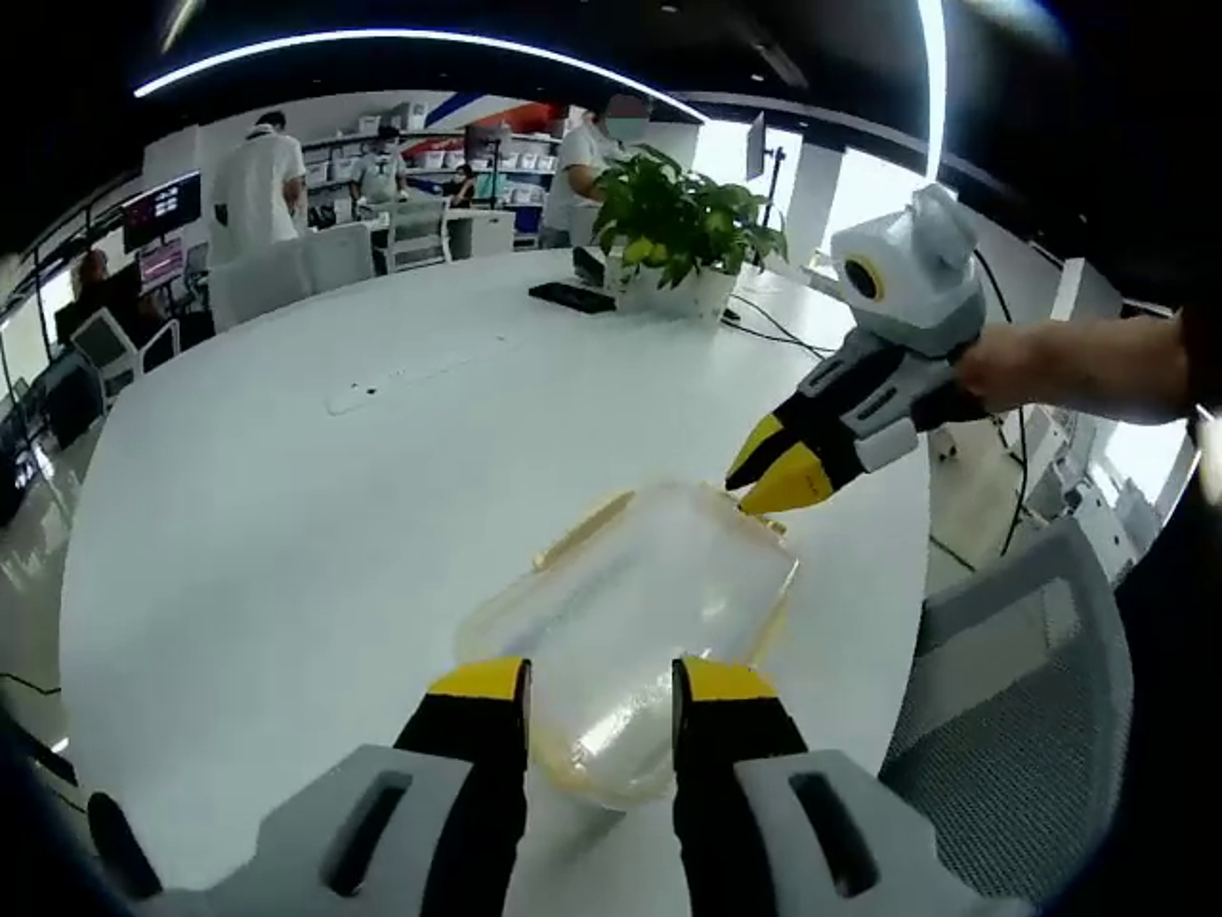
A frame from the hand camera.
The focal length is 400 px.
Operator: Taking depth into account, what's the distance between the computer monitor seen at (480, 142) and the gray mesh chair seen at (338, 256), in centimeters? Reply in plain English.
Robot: The distance is about 368.6 cm.
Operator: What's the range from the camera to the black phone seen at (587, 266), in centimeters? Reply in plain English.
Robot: Around 81.5 cm.
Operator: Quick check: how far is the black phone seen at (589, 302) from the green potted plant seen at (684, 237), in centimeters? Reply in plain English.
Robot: Best guess: 21.6 cm.
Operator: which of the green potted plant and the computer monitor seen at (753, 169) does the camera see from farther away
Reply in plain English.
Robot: The computer monitor.
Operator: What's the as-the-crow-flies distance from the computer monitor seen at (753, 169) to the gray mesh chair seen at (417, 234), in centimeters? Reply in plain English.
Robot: Best guess: 230.5 cm.
